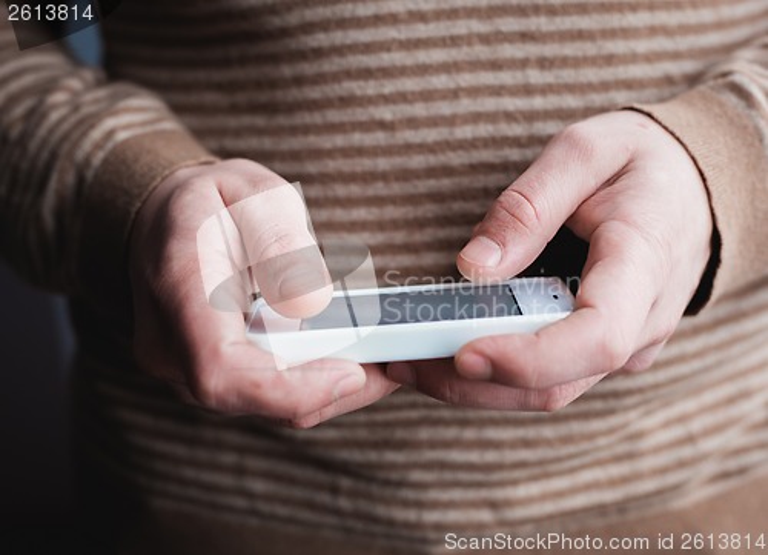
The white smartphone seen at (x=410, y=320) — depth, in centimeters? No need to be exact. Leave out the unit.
47
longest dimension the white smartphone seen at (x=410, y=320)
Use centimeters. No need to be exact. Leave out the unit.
12
